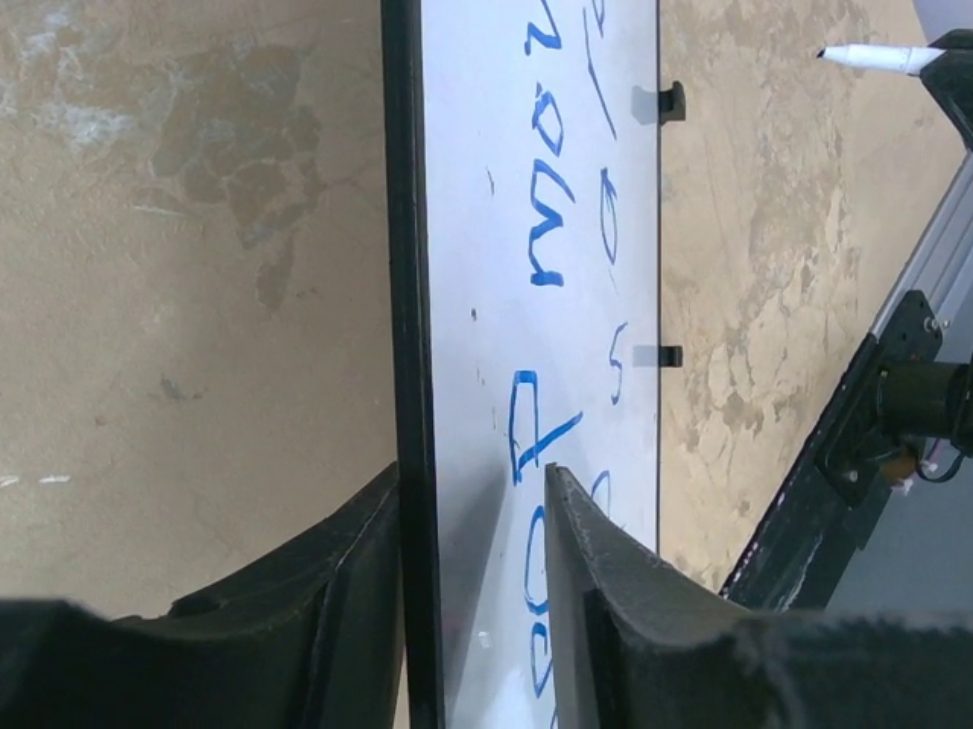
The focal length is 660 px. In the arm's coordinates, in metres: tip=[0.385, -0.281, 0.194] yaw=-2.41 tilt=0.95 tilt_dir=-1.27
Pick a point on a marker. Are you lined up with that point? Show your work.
Marker: at (900, 59)
Where the gripper would land if lowered vertically: (479, 477)
Offset right in the picture ≈ 0.175 m
Offset up in the picture ≈ 0.139 m
Picture right, in the arm's axes = (cos(yaw), sin(yaw)) = (cos(-2.41), sin(-2.41)) = (-0.744, -0.668)
Picture up, in the arm's axes = (-sin(yaw), cos(yaw)) = (0.668, -0.744)
Move = offset right * picture right + offset up * picture up = 0.175 * (-0.744, -0.668) + 0.139 * (0.668, -0.744) = (-0.037, -0.220) m
New position = tip + move = (0.385, -0.281) + (-0.037, -0.220) = (0.348, -0.501) m
Length of the move = sqrt((-0.037)^2 + (-0.220)^2) = 0.223 m
Lined up (within 0.02 m)? 0.223 >= 0.02, so no
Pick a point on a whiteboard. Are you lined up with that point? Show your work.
Whiteboard: at (543, 204)
Where the gripper would land if lowered vertically: (479, 477)
Offset right in the picture ≈ 0.029 m
Offset up in the picture ≈ 0.070 m
Picture right, in the arm's axes = (cos(yaw), sin(yaw)) = (cos(-2.41), sin(-2.41)) = (-0.744, -0.668)
Picture up, in the arm's axes = (-sin(yaw), cos(yaw)) = (0.668, -0.744)
Move = offset right * picture right + offset up * picture up = 0.029 * (-0.744, -0.668) + 0.070 * (0.668, -0.744) = (0.025, -0.071) m
New position = tip + move = (0.385, -0.281) + (0.025, -0.071) = (0.410, -0.352) m
Length of the move = sqrt(0.025^2 + (-0.071)^2) = 0.075 m
Lined up (within 0.02 m)? 0.075 >= 0.02, so no
